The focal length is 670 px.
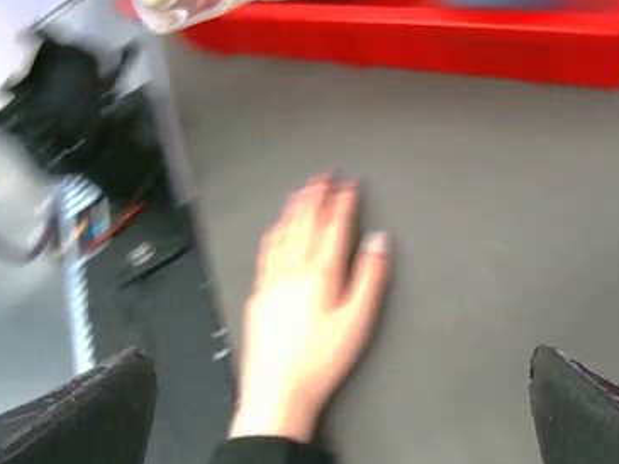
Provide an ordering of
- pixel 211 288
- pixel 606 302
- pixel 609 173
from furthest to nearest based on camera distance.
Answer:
pixel 211 288, pixel 609 173, pixel 606 302

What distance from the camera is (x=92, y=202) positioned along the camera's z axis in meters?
0.612

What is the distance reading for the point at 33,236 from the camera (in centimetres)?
63.4

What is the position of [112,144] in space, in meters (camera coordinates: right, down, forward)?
(-0.152, -0.067, 0.536)

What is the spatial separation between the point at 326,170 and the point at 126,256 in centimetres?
18.3

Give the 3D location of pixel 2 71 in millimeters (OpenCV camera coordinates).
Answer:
(-201, -105, 456)

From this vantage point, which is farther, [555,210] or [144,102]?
[144,102]

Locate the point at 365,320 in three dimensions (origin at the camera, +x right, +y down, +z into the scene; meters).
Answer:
(0.035, 0.055, 0.409)

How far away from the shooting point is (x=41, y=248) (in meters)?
0.615

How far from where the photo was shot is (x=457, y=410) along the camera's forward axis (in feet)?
1.233

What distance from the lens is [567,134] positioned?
1.379ft

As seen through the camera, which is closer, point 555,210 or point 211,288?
point 555,210

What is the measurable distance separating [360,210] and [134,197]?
0.685 ft

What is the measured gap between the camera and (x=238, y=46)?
58.8cm

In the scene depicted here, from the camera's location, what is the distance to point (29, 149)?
19.53 inches

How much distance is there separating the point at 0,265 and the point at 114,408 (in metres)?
0.571

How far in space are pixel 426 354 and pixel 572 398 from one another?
287 millimetres

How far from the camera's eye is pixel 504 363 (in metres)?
0.375

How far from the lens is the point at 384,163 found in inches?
18.84

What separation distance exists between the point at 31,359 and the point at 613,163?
0.470 meters

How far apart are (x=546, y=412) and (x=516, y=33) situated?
0.988ft

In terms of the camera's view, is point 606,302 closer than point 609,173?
Yes

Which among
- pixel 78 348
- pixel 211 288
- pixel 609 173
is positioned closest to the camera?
pixel 609 173
